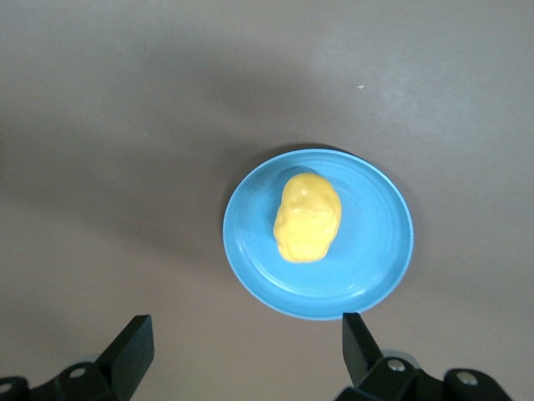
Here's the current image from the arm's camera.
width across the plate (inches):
7.8
